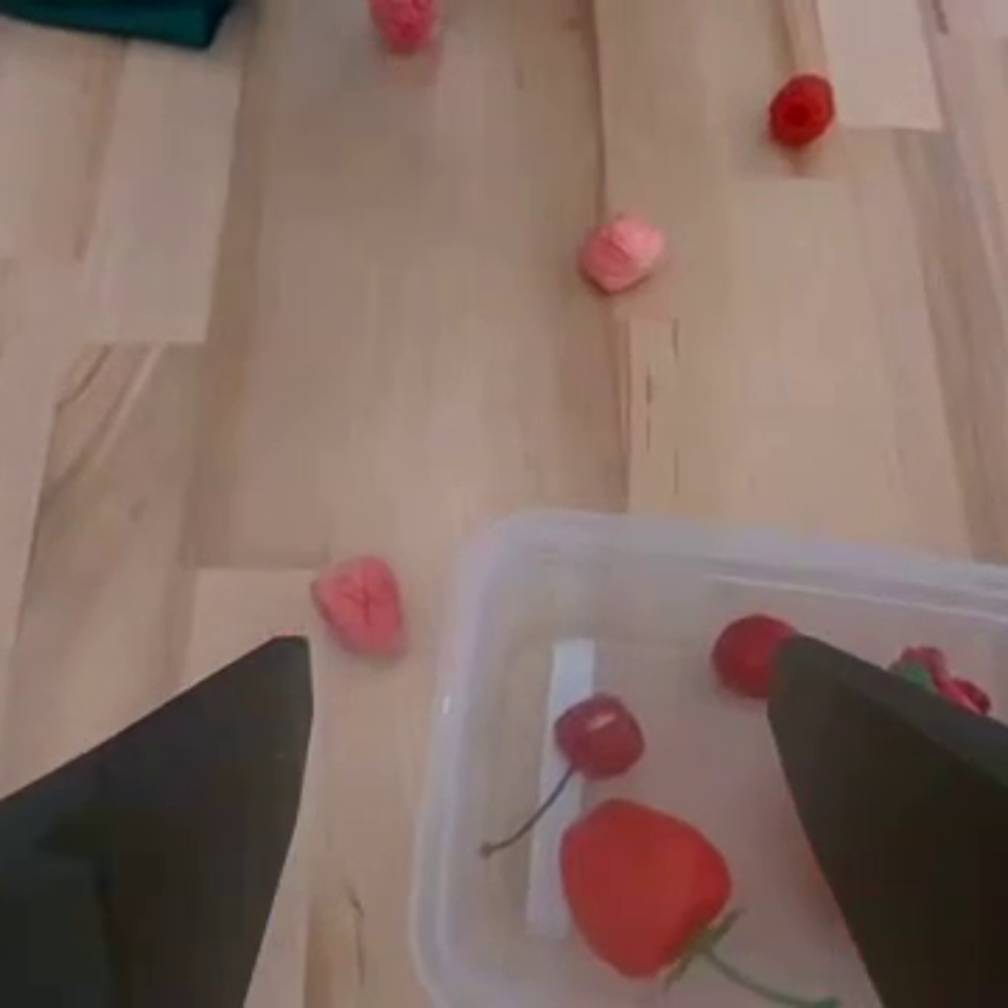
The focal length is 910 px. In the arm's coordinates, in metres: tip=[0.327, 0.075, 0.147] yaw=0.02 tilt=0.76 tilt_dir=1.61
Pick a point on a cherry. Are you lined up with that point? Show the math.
Cherry: pixel (595, 735)
Where the gripper would land if it went straight down: (514, 798)
Error right in the picture ≈ 0.022 m
Error up in the picture ≈ 0.017 m
Picture right, in the arm's axes = (cos(yaw), sin(yaw)) = (cos(0.02), sin(0.02)) = (1.000, 0.020)
Picture up, in the arm's axes = (-sin(yaw), cos(yaw)) = (-0.020, 1.000)
Move = error right · picture right + error up · picture up = 0.022 · (1.000, 0.020) + 0.017 · (-0.020, 1.000) = (0.022, 0.017) m
Target = tip + move = (0.327, 0.075) + (0.022, 0.017) = (0.349, 0.092) m
Length of the move = √(0.022² + 0.017²) = 0.028 m
Lined up (within 0.02 m)? 0.028 ≥ 0.02, so no
